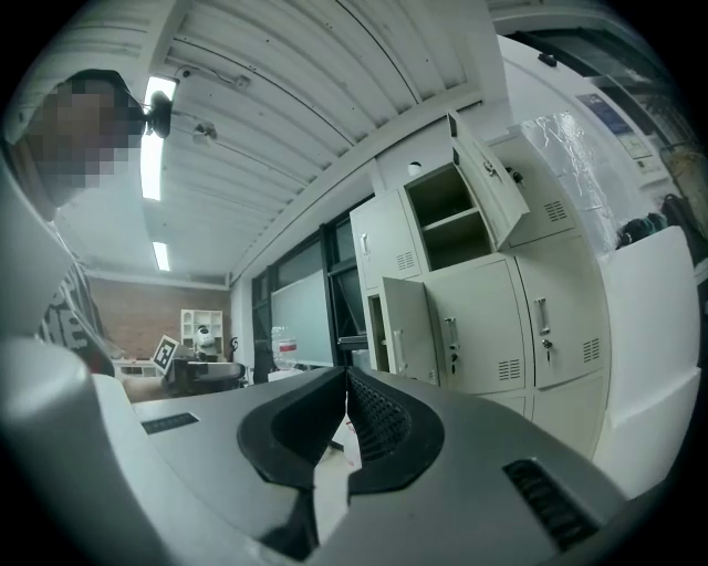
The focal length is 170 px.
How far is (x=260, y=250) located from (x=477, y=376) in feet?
10.395

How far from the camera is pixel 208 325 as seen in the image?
3.334 m

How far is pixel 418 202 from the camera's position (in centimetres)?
80.0

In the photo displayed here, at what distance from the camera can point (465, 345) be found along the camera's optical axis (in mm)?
480

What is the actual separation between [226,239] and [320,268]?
187.9cm

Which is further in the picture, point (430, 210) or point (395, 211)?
point (430, 210)

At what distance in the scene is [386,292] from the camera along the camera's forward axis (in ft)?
1.437

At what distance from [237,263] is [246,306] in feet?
3.394

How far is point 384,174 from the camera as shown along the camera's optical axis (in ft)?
4.344

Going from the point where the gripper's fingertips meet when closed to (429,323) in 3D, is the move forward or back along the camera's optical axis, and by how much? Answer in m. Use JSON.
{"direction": "forward", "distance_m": 0.462}

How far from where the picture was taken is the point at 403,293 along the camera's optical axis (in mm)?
490

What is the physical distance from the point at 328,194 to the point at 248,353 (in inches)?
141.26

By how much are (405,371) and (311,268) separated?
2214 millimetres

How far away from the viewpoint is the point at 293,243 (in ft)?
8.442

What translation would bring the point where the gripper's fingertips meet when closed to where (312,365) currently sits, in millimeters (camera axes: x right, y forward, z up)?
(-540, 2088, -1088)

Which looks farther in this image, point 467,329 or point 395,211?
point 395,211

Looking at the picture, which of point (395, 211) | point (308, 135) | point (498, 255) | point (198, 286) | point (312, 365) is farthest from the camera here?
point (198, 286)

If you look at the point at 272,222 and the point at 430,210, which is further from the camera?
the point at 272,222

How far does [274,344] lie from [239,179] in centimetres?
186.3

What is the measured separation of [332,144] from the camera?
135.6 cm

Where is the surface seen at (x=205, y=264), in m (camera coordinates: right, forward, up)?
(-3.390, 3.140, 0.464)

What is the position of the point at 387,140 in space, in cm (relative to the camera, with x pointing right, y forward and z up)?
(32.7, 121.0, 129.3)

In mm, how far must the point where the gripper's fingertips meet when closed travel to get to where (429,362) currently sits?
529

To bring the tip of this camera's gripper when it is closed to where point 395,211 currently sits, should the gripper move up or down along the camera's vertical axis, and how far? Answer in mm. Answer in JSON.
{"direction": "up", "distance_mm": 385}

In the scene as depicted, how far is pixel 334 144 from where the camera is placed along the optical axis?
136.4cm

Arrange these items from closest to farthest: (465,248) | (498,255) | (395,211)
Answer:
(498,255) → (395,211) → (465,248)

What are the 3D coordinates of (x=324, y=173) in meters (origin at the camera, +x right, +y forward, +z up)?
(-0.302, 1.680, 1.271)
